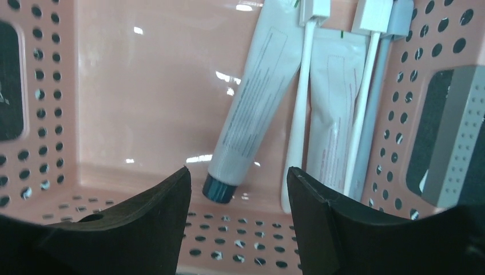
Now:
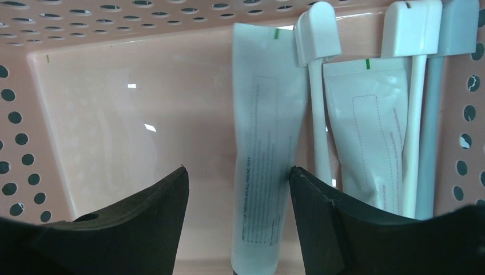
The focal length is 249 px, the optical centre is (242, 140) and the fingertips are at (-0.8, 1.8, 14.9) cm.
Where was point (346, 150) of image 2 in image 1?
[317, 90]
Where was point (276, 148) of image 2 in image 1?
[271, 78]
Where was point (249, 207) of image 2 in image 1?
[236, 118]
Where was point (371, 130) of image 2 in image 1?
[337, 80]
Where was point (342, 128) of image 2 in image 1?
[318, 74]
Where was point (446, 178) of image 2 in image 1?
[382, 122]
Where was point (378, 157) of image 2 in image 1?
[339, 98]
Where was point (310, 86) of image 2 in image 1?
[304, 42]
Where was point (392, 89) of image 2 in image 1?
[355, 55]
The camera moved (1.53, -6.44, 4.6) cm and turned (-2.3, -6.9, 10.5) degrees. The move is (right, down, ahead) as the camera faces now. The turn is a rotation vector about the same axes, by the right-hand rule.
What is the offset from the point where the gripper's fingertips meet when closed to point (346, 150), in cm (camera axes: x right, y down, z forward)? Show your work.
Match in image 1: (317, 90)
Lens distortion: small
Corrected for the turn = (317, 90) rotated by (2.3, 6.9, -10.5) degrees = (340, 61)
Parallax in y = 61 - 150 = -89 px
Pixels from centre = 61 - 140 = -79 px
Depth = (focal length * move down - pixels from centre * move ahead) / parallax = (249 * (-6.44) - (-79) * 4.6) / (-89) = (-1603.56 - (-363.4)) / (-89) = -1240.16 / (-89) = 13.9 cm
Right of the camera = (x - centre x) * depth / focal length = (346 - 242) * 13.9 / 249 = 5.8 cm
Down from the camera = (y - centre y) * depth / focal length = (150 - 140) * 13.9 / 249 = 0.6 cm
Offset = (right, down, depth) - fingertips = (5.8, 0.6, 13.9) - (-0.8, 1.8, 14.9) = (6.6, -1.2, -1.0) cm
Between the fingers? no
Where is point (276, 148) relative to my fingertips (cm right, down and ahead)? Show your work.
Match in image 1: (271, 78)
Lens distortion: small
Corrected for the turn = (271, 78) rotated by (2.3, 6.9, -10.5) degrees = (289, 59)
Parallax in y = 59 - 148 = -89 px
Pixels from centre = 59 - 140 = -81 px
Depth = (focal length * move down - pixels from centre * move ahead) / parallax = (249 * (-6.44) - (-81) * 4.6) / (-89) = (-1603.56 - (-372.6)) / (-89) = -1230.96 / (-89) = 13.8 cm
Right of the camera = (x - centre x) * depth / focal length = (276 - 242) * 13.8 / 249 = 1.9 cm
Down from the camera = (y - centre y) * depth / focal length = (148 - 140) * 13.8 / 249 = 0.4 cm
Offset = (right, down, depth) - fingertips = (1.9, 0.4, 13.8) - (-0.8, 1.8, 14.9) = (2.7, -1.4, -1.1) cm
Between the fingers? maybe
